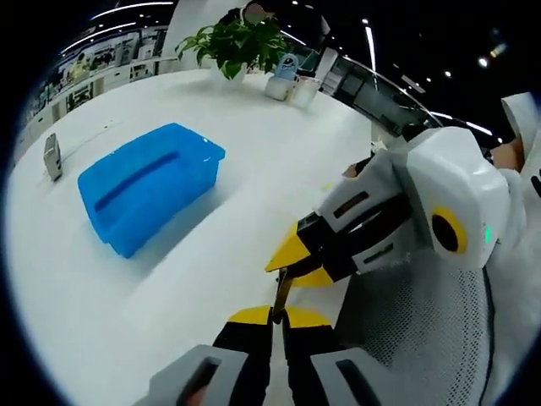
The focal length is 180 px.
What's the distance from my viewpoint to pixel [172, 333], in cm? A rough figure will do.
11 cm
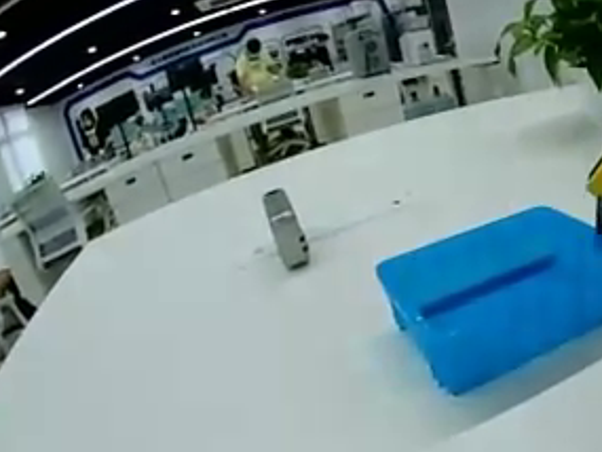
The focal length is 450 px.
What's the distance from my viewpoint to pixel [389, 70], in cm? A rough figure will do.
301 cm
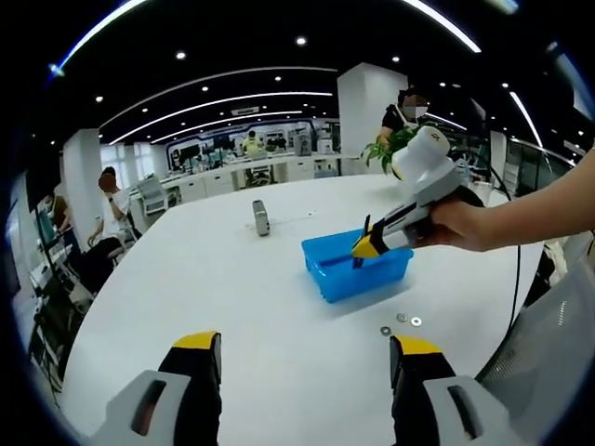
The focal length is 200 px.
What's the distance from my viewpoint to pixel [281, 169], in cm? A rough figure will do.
290 cm
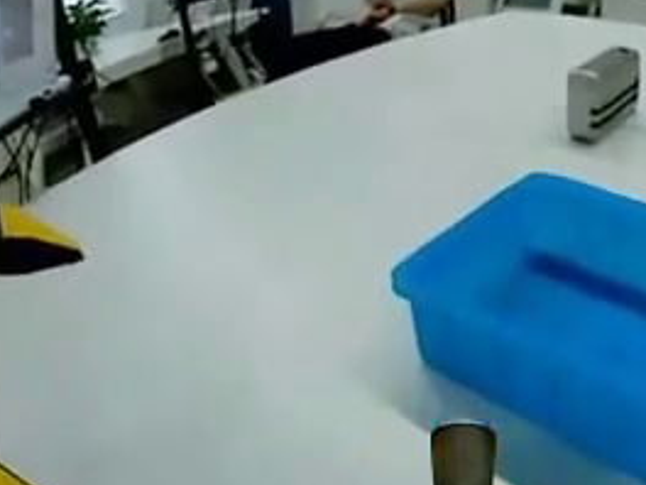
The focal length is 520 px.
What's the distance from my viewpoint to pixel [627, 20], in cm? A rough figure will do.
208 cm
